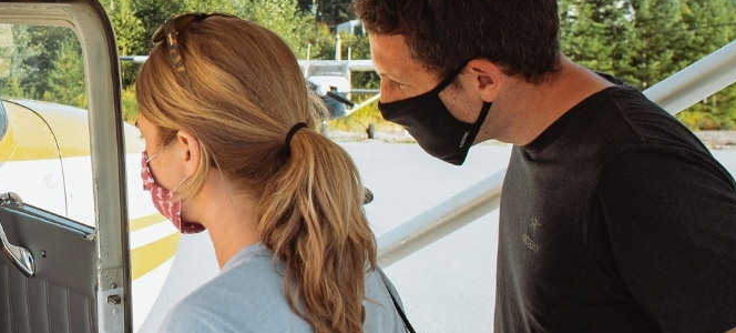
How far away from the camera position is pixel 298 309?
1.39m

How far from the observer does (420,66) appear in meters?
2.01

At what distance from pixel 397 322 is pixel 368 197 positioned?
0.67 feet

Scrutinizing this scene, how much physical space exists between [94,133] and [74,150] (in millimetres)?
813

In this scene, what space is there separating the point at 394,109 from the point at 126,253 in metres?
0.65

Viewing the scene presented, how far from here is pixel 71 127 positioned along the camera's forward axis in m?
3.17

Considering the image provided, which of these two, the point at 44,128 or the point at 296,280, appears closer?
the point at 296,280

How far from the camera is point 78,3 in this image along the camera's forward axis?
2270 millimetres

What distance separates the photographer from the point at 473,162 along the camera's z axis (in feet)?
53.8

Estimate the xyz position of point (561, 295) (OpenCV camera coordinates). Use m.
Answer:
(0.33, 0.23, 1.96)

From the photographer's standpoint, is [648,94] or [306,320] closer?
[306,320]

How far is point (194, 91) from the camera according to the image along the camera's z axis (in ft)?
4.84

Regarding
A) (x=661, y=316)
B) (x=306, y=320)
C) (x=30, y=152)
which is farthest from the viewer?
(x=30, y=152)

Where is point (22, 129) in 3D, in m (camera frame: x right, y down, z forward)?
(-1.04, -0.12, 3.22)

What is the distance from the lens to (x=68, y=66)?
10.2 feet

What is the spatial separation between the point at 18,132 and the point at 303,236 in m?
2.08

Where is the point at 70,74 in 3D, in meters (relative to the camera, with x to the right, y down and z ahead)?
(-0.87, -0.27, 3.16)

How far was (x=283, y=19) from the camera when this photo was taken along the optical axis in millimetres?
25015

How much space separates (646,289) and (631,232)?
0.30 feet

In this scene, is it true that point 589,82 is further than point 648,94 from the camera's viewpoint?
No

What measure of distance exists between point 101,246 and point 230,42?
2.98 feet

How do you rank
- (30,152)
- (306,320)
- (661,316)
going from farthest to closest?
(30,152) > (661,316) > (306,320)

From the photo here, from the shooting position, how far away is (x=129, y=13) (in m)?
20.1
